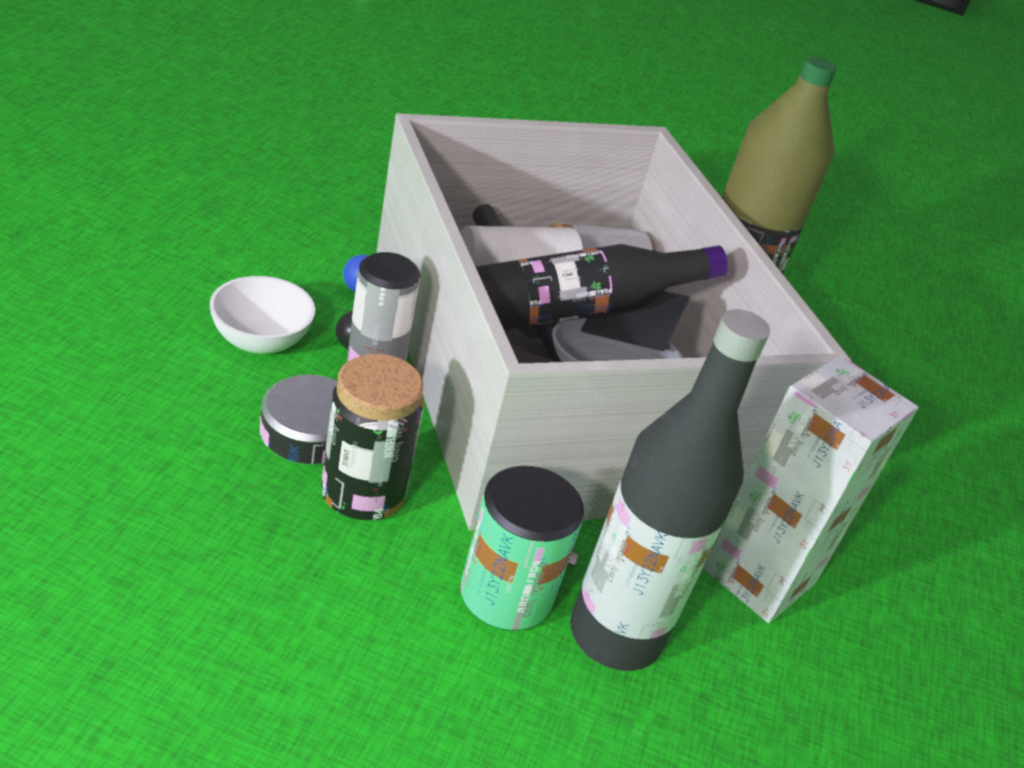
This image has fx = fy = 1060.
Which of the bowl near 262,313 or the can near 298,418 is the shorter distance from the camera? The nearer one is the can.
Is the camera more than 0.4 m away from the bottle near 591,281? Yes.
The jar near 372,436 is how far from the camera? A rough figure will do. About 0.79 m from the camera.
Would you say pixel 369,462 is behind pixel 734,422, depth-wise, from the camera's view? Yes.
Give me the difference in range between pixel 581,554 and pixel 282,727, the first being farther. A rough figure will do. Around 0.17 m deeper.
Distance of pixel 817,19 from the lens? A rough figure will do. The camera is 2.11 m from pixel 817,19.
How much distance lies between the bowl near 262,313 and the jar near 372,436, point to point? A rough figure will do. It's about 0.29 m.
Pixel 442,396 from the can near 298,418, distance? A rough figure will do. Close to 0.13 m.
